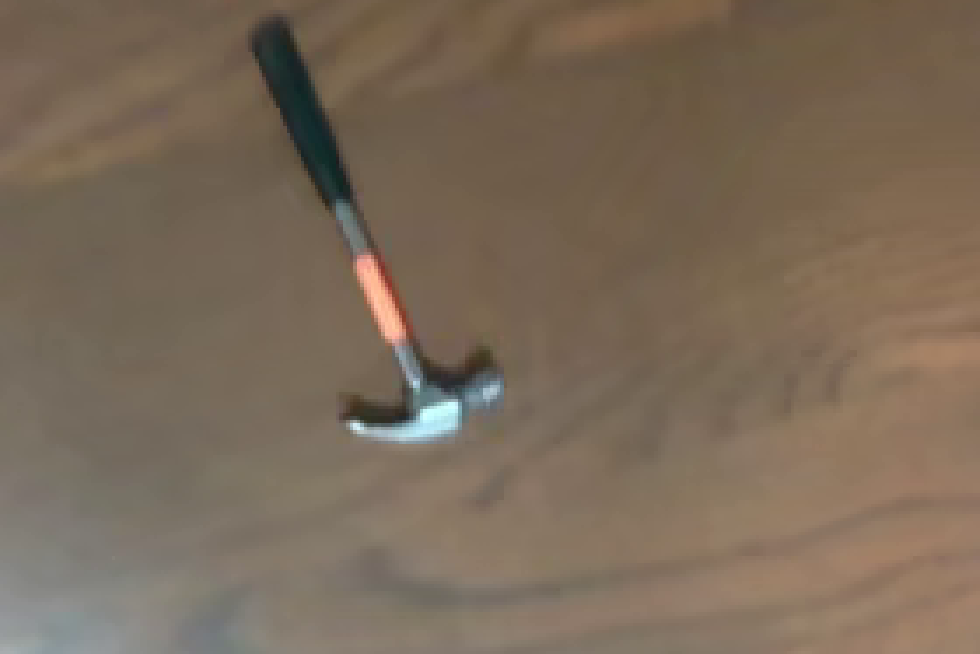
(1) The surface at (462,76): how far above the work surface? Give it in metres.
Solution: around 0.000m
